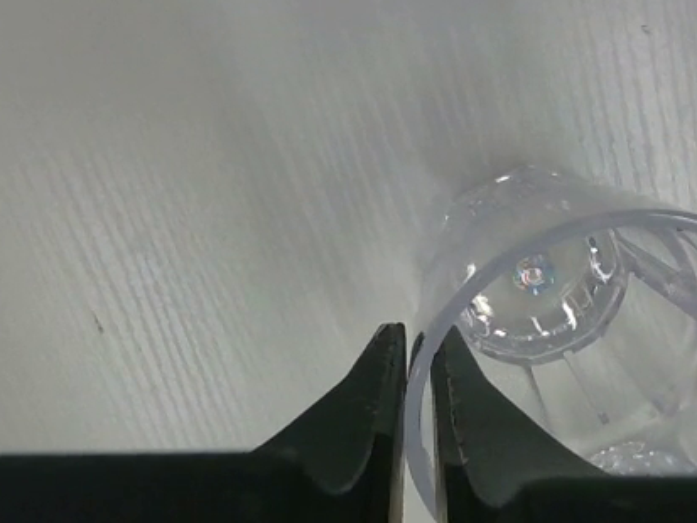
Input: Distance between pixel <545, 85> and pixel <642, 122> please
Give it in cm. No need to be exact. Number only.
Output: 3
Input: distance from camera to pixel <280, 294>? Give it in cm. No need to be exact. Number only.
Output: 21
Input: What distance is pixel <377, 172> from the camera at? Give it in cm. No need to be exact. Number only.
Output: 20
